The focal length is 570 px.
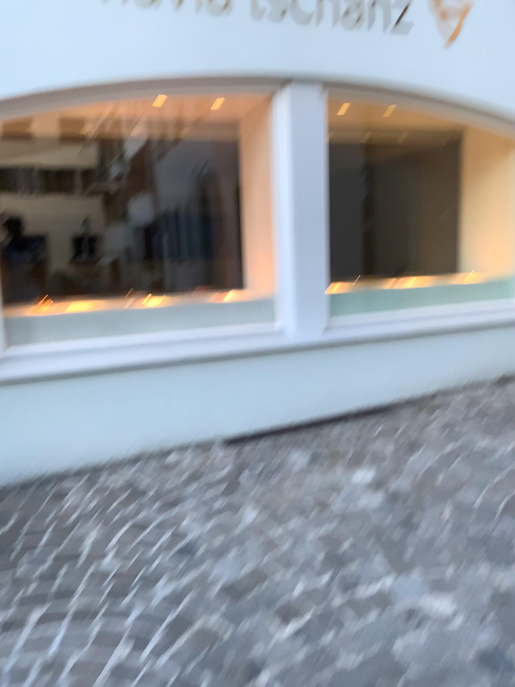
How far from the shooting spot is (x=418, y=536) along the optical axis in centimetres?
204

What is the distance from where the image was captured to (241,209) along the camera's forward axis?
3320mm

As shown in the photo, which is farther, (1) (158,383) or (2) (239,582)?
(1) (158,383)

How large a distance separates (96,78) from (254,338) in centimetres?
149

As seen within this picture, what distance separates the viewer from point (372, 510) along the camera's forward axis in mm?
2203

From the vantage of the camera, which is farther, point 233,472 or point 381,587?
point 233,472

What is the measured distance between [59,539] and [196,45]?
228 centimetres

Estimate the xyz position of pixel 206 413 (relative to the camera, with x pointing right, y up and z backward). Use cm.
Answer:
(-27, -41, -305)

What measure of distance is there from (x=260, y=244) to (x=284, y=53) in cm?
102

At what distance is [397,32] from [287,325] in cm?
167

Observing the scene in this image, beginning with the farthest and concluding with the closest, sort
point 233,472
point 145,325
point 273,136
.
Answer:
point 273,136 > point 145,325 > point 233,472

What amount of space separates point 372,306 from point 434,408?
67 centimetres

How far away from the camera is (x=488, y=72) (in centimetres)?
335

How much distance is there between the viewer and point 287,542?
6.82ft

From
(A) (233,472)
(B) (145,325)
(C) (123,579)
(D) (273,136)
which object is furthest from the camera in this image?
(D) (273,136)

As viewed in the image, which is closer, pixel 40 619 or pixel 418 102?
pixel 40 619

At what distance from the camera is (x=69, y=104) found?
103 inches

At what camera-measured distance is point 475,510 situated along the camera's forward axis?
2.05m

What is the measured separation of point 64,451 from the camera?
274 cm

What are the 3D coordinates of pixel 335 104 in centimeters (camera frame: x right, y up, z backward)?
(44, 129, -319)

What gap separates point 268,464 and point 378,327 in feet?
3.76

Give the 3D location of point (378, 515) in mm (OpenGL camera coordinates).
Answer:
(462, -680, -2168)

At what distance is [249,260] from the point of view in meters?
3.37
